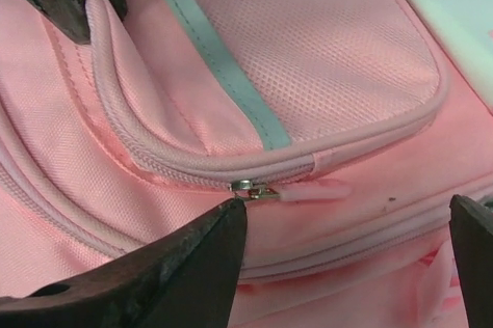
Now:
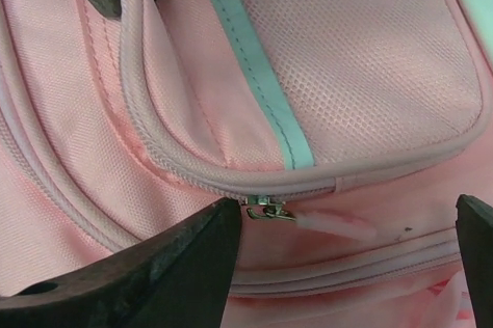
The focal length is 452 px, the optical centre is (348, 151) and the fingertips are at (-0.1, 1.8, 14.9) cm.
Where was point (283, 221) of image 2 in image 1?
[268, 200]
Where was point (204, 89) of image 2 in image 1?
[177, 92]
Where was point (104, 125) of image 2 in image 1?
[86, 137]
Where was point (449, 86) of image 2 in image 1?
[407, 65]
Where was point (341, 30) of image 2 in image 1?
[299, 30]
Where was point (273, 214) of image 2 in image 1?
[257, 195]
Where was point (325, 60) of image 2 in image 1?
[288, 56]
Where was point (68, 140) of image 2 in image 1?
[52, 156]
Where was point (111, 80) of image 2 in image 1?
[89, 97]
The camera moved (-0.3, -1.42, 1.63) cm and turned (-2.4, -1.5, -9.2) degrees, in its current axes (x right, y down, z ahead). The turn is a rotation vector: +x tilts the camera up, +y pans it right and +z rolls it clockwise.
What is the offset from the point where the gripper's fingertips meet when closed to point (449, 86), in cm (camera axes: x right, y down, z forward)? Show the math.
Same point in image 1: (407, 65)
Lens distortion: small
With the camera's turn undone = (407, 65) rotated by (2.4, 1.5, 9.2) degrees = (434, 57)
Shift in y = 57 - 86 = -29 px
Pixels from centre = 57 - 151 = -94 px
Depth = (focal length * move down - pixels from centre * move ahead) / shift = (452 * (-1.42) - (-94) * 1.63) / (-29) = (-641.84 - (-153.22)) / (-29) = -488.62 / (-29) = 16.8 cm
Right of the camera = (x - centre x) * depth / focal length = (449 - 348) * 16.8 / 452 = 3.8 cm
Down from the camera = (y - centre y) * depth / focal length = (86 - 151) * 16.8 / 452 = -2.4 cm
Offset = (right, down, depth) - fingertips = (3.8, -2.4, 16.8) - (-0.1, 1.8, 14.9) = (3.9, -4.2, 1.9) cm
Between the fingers? no
